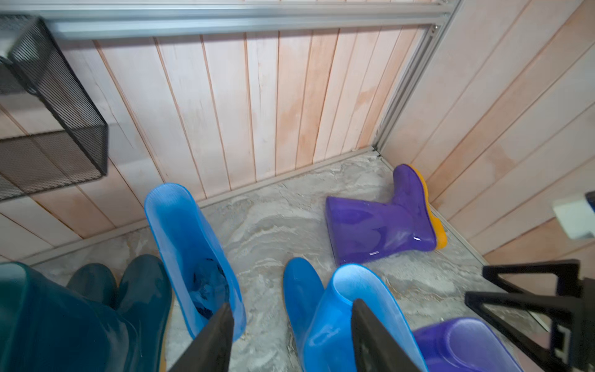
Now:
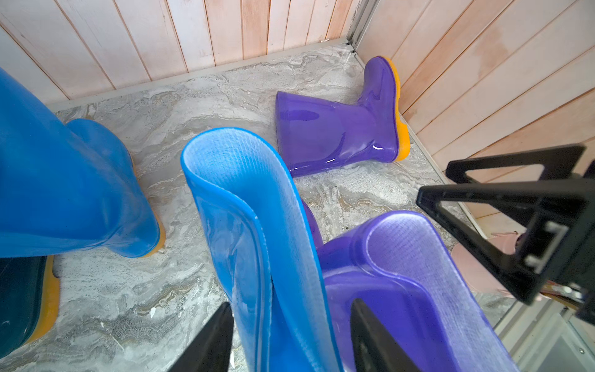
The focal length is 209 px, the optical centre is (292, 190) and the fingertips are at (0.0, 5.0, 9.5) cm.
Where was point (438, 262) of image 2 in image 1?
[501, 358]
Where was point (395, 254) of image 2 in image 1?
[470, 350]
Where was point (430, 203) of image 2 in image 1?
[476, 305]
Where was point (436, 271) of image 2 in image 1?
[502, 365]
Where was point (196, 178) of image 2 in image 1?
[343, 298]
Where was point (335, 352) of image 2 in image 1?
out of view
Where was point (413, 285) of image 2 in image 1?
out of view
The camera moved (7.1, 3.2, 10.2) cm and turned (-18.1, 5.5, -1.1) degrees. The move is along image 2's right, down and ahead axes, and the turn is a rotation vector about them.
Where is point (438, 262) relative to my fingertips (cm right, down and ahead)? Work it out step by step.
In image 1: (501, 358)
Lens distortion: small
Corrected for the turn = (501, 358) rotated by (18.1, -5.5, 1.1) degrees = (434, 264)
Parallax in x = 434 - 438 = -4 px, too small to triangulate
Depth by eye ≈ 12.3 cm
Right of the camera ≈ 8.6 cm
Down from the camera ≈ 4.0 cm
From the fingertips = (right, down, depth) - fingertips = (8.6, 4.0, 12.3) - (0.0, 5.0, 9.5) = (8.6, -1.0, 2.8) cm
Would the fingertips close on that exact spot? no
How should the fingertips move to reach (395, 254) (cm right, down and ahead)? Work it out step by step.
In image 1: (470, 350)
Lens distortion: small, but non-square pixels can throw off triangulation
Depth by eye ≈ 12.3 cm
Right of the camera ≈ 6.1 cm
Down from the camera ≈ 3.6 cm
From the fingertips = (right, down, depth) - fingertips = (6.1, 3.6, 12.3) - (0.0, 5.0, 9.5) = (6.1, -1.4, 2.8) cm
Would the fingertips close on that exact spot? no
